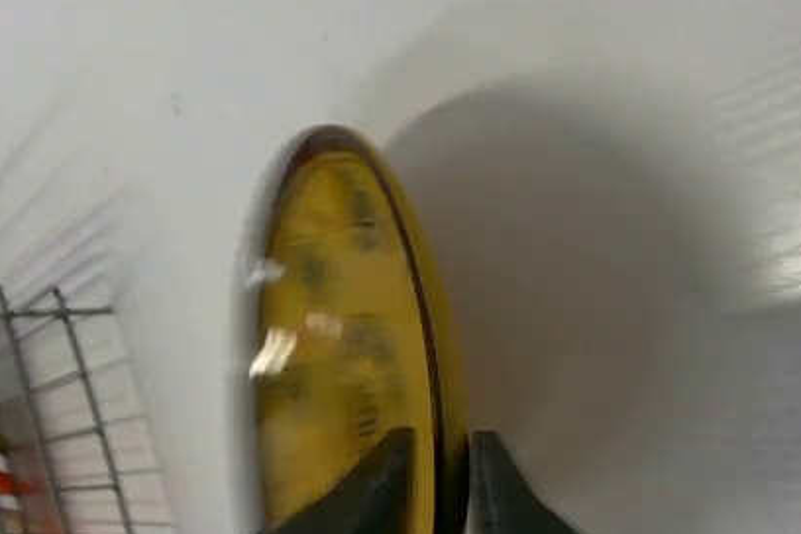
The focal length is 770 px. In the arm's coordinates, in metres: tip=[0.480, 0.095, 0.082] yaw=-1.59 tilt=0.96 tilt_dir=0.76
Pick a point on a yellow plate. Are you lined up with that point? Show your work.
Yellow plate: pixel (356, 360)
Where the gripper would land if lowered straight down: (626, 385)
Gap right in the picture ≈ -0.059 m
Gap up in the picture ≈ 0.002 m
Picture right, in the arm's axes = (cos(yaw), sin(yaw)) = (cos(-1.59), sin(-1.59)) = (-0.019, -1.000)
Picture up, in the arm's axes = (-sin(yaw), cos(yaw)) = (1.000, -0.019)
Move = gap right * picture right + gap up * picture up = -0.059 * (-0.019, -1.000) + 0.002 * (1.000, -0.019) = (0.003, 0.059) m
New position = tip + move = (0.480, 0.095) + (0.003, 0.059) = (0.483, 0.154) m
Distance to move = sqrt(0.003^2 + 0.059^2) = 0.059 m
Lined up (within 0.02 m)? 0.059 >= 0.02, so no
